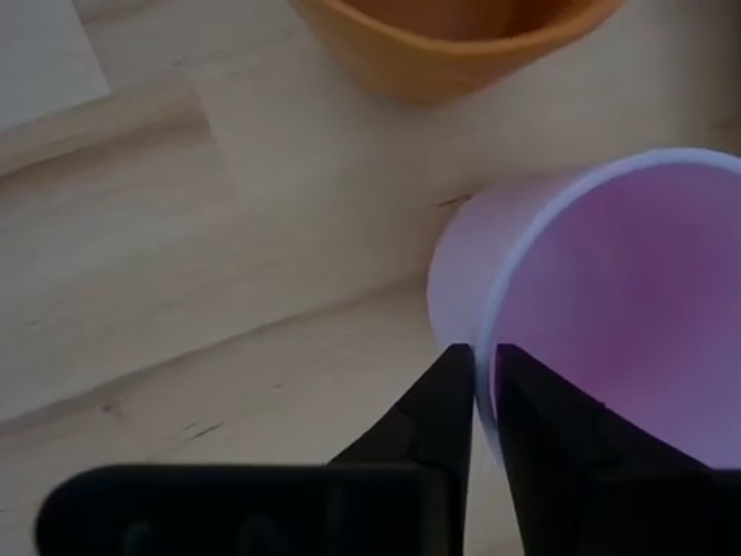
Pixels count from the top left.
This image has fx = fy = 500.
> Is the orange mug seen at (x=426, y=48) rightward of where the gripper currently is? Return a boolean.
false
